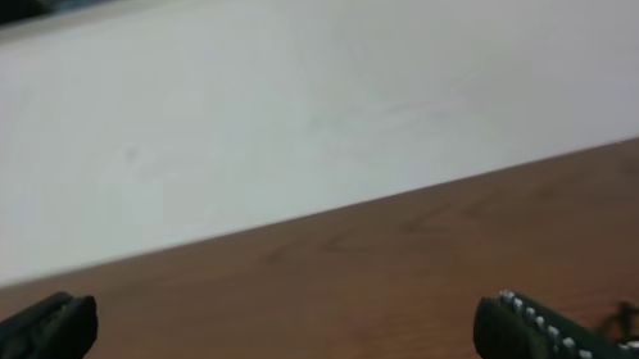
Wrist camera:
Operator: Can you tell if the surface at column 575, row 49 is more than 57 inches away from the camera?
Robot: nope
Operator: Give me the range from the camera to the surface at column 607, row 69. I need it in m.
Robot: About 0.671 metres from the camera.
